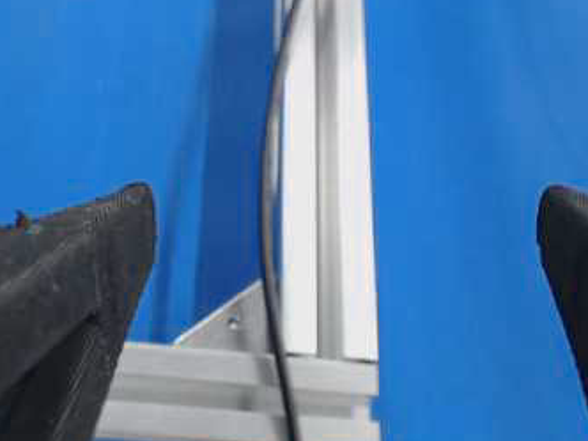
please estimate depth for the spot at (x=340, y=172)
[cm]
35.1
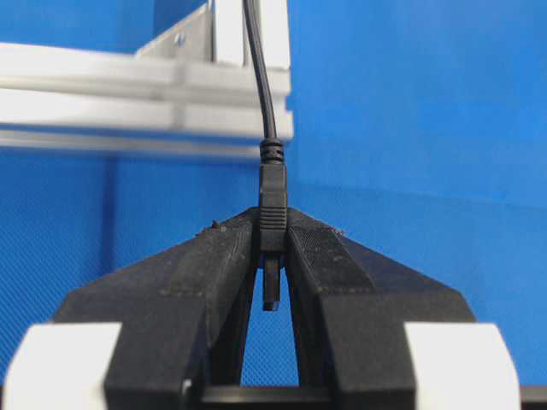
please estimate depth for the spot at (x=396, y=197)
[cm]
23.4
